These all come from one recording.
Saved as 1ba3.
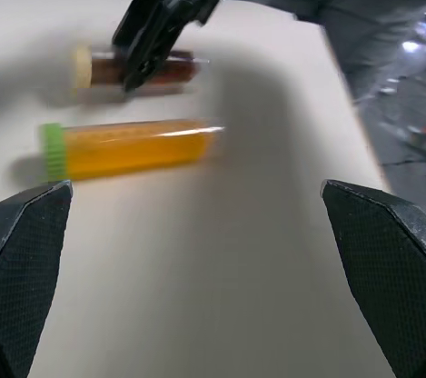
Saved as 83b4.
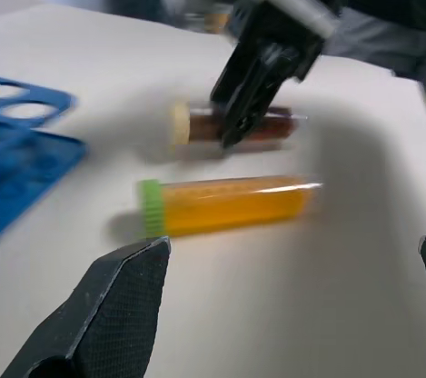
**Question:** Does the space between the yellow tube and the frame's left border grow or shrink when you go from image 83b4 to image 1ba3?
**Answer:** shrink

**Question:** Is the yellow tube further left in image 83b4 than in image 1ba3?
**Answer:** no

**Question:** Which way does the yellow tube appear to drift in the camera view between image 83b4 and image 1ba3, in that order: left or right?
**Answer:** left

